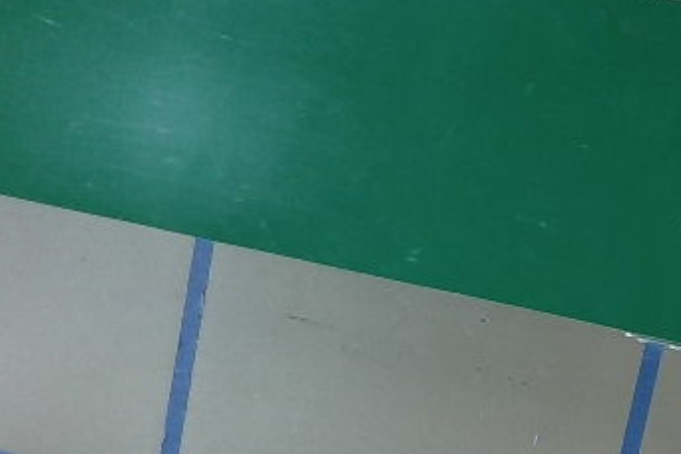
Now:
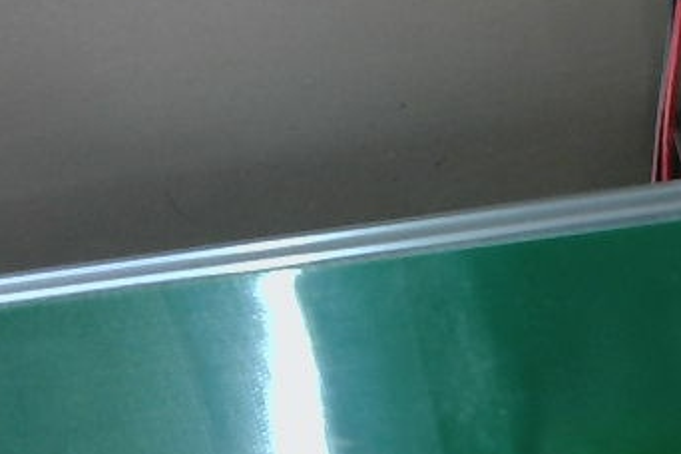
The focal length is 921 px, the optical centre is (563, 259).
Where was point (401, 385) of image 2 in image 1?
[532, 25]
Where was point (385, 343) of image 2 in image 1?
[533, 6]
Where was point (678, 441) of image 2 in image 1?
[626, 84]
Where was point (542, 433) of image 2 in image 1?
[578, 63]
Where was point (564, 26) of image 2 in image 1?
out of view
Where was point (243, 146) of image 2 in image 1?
out of view
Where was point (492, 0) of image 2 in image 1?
out of view
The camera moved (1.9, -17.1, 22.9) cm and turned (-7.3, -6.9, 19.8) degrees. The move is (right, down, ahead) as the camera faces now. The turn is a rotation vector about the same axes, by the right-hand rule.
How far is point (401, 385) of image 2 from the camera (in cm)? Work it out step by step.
Same point in image 1: (532, 25)
Lens distortion: small
With the camera's turn undone = (532, 25) rotated by (7.3, 6.9, -19.8) degrees = (541, -96)
Parallax in y = -96 − 385 = -481 px
Pixels from centre = -96 − 259 = -355 px
Depth = (focal length × move down − pixels from centre × move ahead) / parallax = (921 × (-17.1) − (-355) × 22.9) / (-481) = (-15749.1 − (-8129.5)) / (-481) = -7619.6 / (-481) = 15.8 cm
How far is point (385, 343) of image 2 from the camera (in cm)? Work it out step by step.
Same point in image 1: (533, 6)
Lens distortion: small
With the camera's turn undone = (533, 6) rotated by (7.3, 6.9, -19.8) degrees = (535, -115)
Parallax in y = -115 − 343 = -458 px
Pixels from centre = -115 − 259 = -374 px
Depth = (focal length × move down − pixels from centre × move ahead) / parallax = (921 × (-17.1) − (-374) × 22.9) / (-458) = (-15749.1 − (-8564.6)) / (-458) = -7184.5 / (-458) = 15.7 cm
